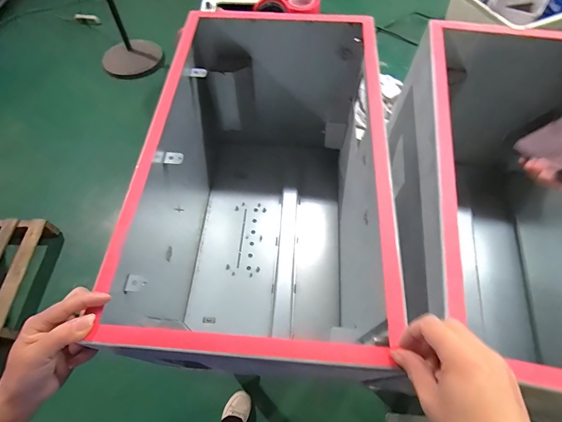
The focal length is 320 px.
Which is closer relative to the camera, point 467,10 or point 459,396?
point 459,396

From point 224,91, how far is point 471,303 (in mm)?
613

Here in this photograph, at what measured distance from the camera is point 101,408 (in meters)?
0.669

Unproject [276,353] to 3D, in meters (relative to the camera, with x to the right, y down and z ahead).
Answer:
(-0.005, 0.131, 0.285)

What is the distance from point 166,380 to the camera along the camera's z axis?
0.776 m

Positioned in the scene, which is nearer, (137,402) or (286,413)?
(137,402)

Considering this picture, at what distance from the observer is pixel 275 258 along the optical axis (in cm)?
64.6

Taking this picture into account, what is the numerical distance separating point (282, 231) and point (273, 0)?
0.646 meters

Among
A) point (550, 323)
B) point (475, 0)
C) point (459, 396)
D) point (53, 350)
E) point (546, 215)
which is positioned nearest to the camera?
point (459, 396)

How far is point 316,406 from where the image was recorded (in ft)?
3.410

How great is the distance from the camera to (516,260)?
2.179 ft

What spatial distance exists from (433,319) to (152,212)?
406 mm

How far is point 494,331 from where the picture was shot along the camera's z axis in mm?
633

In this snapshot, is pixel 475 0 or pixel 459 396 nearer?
pixel 459 396

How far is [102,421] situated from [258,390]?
0.619 meters

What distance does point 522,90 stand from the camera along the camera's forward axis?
23.39 inches

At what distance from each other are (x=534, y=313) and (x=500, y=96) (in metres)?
0.399

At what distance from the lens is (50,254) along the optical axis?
4.599 feet

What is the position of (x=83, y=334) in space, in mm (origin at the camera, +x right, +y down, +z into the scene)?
(-181, 113, 279)

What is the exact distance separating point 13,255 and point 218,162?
122.9 cm

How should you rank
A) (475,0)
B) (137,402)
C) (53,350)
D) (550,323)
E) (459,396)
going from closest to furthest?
(459,396), (53,350), (550,323), (137,402), (475,0)

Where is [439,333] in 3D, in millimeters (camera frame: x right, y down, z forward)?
(118, 92, 237)

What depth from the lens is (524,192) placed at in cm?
67.8
